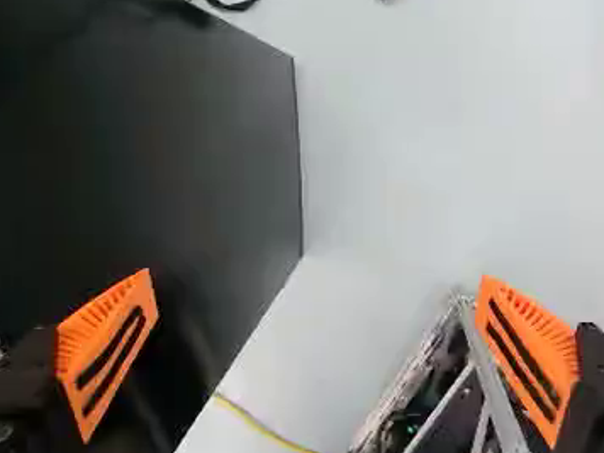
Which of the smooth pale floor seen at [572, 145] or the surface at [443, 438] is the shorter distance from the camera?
the surface at [443, 438]
